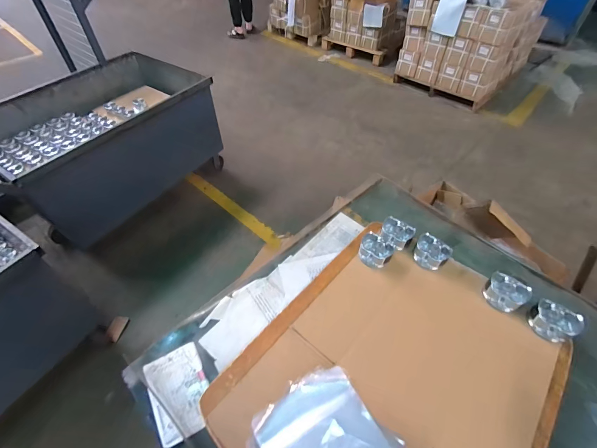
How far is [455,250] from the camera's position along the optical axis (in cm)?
82.1

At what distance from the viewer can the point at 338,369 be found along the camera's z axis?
0.593 m

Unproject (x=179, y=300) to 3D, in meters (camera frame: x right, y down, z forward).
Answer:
(-0.610, 0.391, 1.598)

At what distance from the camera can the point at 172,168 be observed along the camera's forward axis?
180.2cm

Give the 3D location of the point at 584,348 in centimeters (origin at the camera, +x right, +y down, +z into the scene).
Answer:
(58.7, 25.6, 64.0)

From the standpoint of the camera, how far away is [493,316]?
2.271 ft

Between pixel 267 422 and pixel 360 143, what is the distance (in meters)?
2.012

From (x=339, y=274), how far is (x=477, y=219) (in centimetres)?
86.0

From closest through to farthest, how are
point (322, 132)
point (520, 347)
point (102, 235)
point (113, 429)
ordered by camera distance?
point (520, 347), point (113, 429), point (102, 235), point (322, 132)

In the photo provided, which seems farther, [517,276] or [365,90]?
[365,90]

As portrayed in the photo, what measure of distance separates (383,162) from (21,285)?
2019 mm

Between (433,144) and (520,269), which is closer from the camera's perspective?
(520,269)

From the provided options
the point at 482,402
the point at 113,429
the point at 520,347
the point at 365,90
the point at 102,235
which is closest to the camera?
the point at 482,402

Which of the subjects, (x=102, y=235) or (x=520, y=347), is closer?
(x=520, y=347)

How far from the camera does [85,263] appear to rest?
1586mm

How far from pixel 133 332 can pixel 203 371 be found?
1.045 m

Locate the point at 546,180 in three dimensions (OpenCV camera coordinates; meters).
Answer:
(1.531, -0.268, 1.924)

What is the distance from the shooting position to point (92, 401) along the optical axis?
1.281m

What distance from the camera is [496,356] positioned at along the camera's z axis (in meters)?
0.627

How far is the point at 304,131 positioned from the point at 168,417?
6.751ft

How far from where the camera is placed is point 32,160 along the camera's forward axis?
4.854 feet

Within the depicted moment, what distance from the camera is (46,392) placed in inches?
48.61
